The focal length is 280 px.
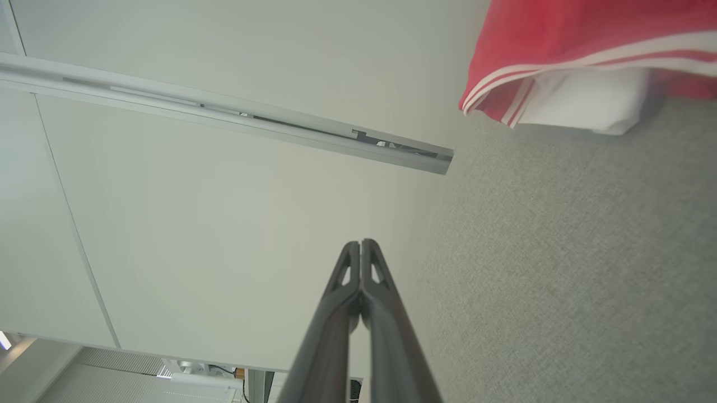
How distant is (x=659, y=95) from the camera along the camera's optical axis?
13.5cm

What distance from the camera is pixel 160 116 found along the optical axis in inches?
25.59

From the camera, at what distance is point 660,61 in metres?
0.106

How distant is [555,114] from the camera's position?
0.171m

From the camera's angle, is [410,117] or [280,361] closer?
[410,117]

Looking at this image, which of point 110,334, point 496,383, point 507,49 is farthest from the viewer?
point 110,334

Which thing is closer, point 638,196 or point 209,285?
point 638,196

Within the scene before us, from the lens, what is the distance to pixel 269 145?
692 mm

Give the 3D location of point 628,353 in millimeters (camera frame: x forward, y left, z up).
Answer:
(130, -134, -64)

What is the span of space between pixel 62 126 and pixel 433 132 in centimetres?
92.7

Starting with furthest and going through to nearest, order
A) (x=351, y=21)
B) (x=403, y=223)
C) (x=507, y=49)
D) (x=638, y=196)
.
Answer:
(x=403, y=223) → (x=351, y=21) → (x=507, y=49) → (x=638, y=196)

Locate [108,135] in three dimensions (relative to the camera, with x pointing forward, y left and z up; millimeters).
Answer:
(668, 627, 225)

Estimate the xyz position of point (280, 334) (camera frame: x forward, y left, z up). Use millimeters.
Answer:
(1060, 302, -428)

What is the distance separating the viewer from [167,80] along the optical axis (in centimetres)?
61.6

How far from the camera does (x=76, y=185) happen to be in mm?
737

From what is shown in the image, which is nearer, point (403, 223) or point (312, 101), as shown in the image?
point (312, 101)

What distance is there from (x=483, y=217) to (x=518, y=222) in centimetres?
5.1

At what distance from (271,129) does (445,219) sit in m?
0.503

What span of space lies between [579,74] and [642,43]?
38mm

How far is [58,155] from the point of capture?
68.9 cm

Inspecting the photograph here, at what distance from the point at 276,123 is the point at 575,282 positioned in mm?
672

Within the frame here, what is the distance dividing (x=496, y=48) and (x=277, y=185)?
0.644 meters

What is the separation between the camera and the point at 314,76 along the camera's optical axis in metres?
0.613
